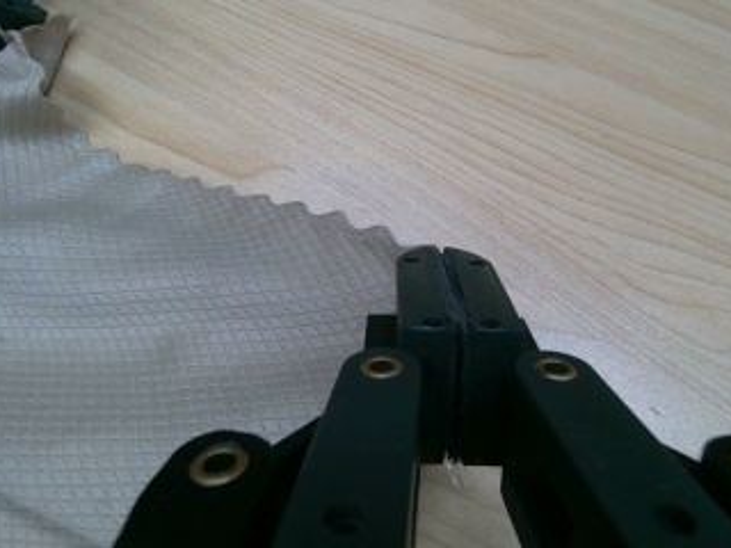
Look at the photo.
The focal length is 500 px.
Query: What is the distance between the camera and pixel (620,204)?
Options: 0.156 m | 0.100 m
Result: 0.156 m
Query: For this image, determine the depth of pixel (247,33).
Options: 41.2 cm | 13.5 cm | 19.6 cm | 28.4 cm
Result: 19.6 cm
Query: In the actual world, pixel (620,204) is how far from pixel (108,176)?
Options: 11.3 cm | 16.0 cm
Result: 16.0 cm
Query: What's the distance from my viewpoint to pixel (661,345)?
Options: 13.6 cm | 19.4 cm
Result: 13.6 cm
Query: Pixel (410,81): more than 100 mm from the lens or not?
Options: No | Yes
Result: Yes
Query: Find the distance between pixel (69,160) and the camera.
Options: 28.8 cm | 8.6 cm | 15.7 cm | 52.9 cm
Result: 15.7 cm
